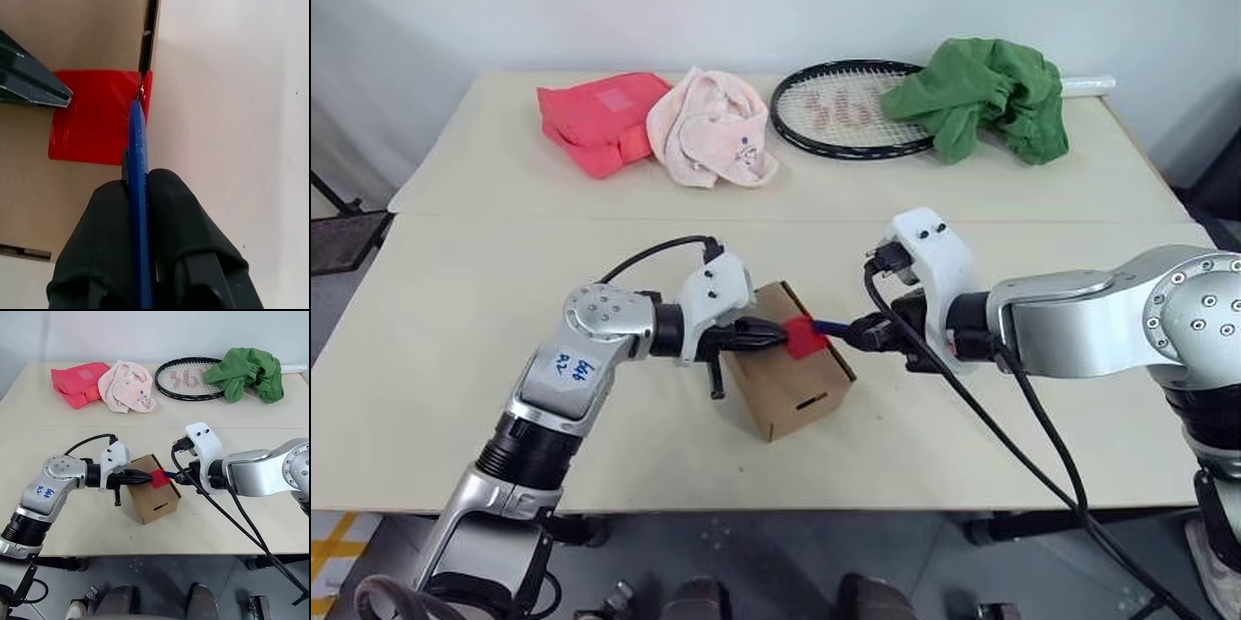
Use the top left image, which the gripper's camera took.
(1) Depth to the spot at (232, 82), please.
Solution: Roughly 20.2cm
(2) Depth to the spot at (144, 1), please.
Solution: Roughly 13.7cm
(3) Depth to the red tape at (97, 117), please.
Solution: Roughly 12.9cm
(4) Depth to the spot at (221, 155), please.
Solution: Roughly 19.4cm
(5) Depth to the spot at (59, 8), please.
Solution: Roughly 14.1cm
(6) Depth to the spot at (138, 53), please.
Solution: Roughly 13.2cm
